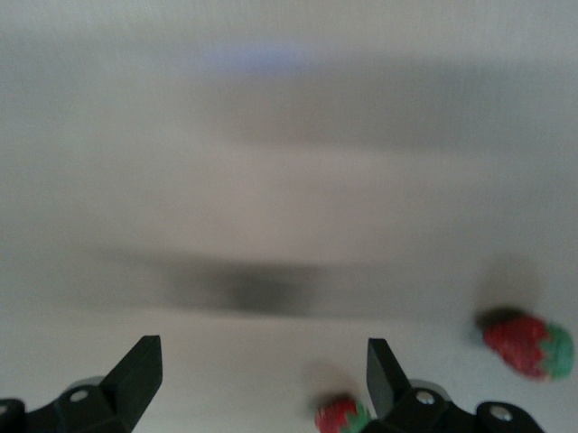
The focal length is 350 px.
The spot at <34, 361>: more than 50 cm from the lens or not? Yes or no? no
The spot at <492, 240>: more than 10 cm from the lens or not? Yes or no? yes
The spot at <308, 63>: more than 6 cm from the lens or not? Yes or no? yes
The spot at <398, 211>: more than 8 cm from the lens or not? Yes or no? yes
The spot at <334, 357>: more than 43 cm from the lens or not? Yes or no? no
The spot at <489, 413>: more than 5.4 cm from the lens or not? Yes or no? yes
